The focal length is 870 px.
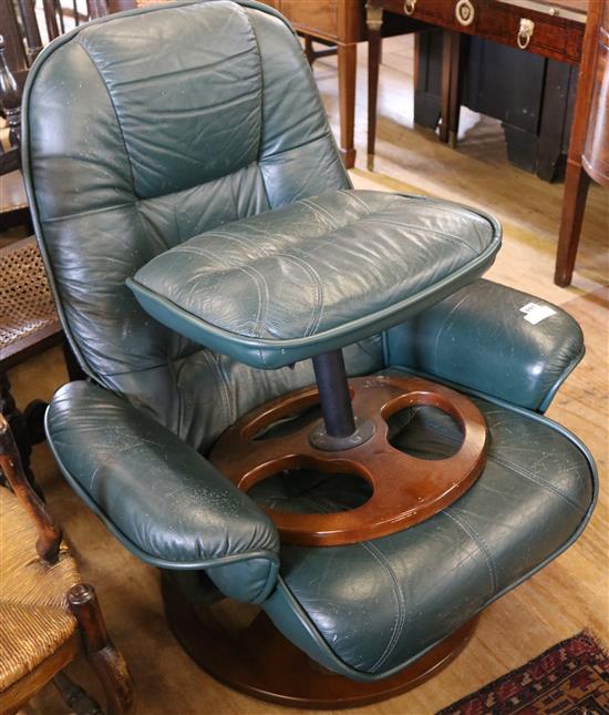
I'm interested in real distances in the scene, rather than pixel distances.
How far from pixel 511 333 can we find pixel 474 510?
0.32 meters

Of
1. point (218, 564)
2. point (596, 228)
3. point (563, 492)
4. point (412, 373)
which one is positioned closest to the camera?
point (218, 564)

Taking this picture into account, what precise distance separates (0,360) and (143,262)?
0.39 meters

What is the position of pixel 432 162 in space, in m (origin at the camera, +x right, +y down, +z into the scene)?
(0.49, -0.75, 3.35)

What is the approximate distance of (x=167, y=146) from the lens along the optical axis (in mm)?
1382

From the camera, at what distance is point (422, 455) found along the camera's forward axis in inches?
57.4

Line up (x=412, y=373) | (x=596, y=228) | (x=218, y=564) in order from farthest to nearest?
(x=596, y=228), (x=412, y=373), (x=218, y=564)

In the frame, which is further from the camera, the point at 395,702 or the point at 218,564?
the point at 395,702

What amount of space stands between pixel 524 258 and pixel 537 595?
1.34 meters

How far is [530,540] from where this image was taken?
127 cm

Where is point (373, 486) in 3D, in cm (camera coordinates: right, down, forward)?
(10, 19, 130)

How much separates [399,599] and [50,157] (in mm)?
816

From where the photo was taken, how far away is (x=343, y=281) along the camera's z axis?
1.11 m

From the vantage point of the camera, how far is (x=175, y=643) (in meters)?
1.56

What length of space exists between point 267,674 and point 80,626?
431 mm

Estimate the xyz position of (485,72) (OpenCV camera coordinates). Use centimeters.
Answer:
(68, -107, 327)

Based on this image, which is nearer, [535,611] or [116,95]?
[116,95]

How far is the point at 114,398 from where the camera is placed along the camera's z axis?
133cm

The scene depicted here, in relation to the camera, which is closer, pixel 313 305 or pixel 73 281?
pixel 313 305

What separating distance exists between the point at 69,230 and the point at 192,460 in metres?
0.41

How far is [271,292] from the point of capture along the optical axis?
3.61 feet

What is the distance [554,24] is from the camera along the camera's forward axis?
7.47 feet

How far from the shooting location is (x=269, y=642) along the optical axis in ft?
4.85
